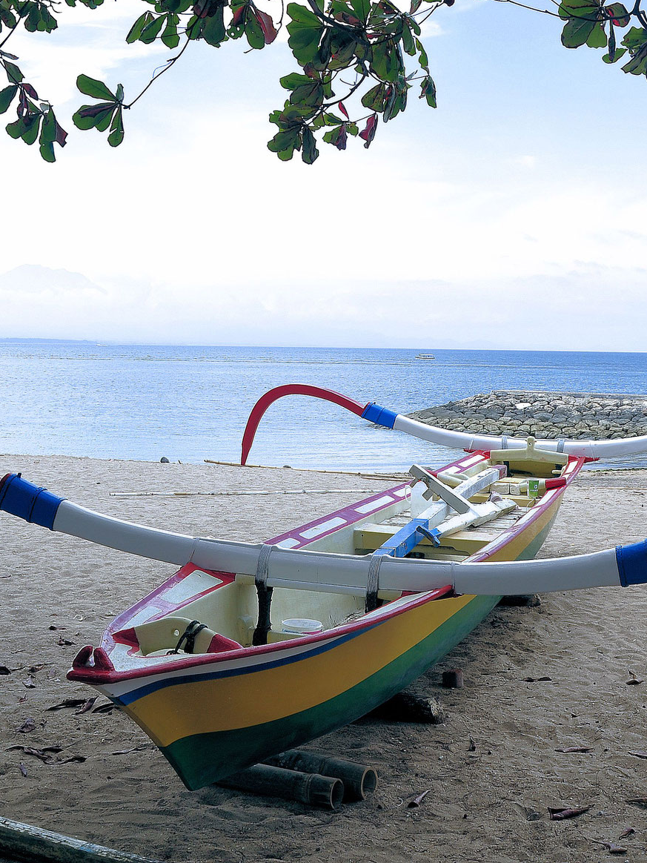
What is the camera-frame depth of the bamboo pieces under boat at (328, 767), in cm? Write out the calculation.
Edges: (267, 758), (375, 789)
Actual size parallel to the image plane ≈ 39.6 cm
Apparent size = √((375 - 267)² + (789 - 758)²) = 112 px
Focal length ≈ 840 px
Distance = focal length · actual size / apparent size = 840 · 39.6 / 112 = 297.0 cm
